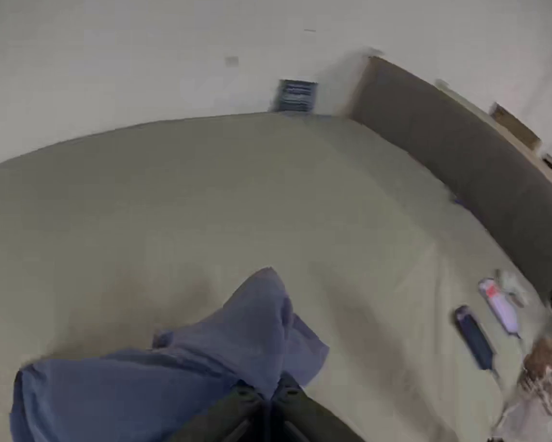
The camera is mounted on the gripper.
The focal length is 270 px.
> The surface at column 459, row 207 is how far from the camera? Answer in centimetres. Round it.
75 cm
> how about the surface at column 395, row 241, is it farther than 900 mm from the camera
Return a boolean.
false
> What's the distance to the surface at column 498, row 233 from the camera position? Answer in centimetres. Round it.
69 cm
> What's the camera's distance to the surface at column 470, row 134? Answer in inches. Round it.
28 in
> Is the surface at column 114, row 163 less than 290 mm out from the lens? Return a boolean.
false
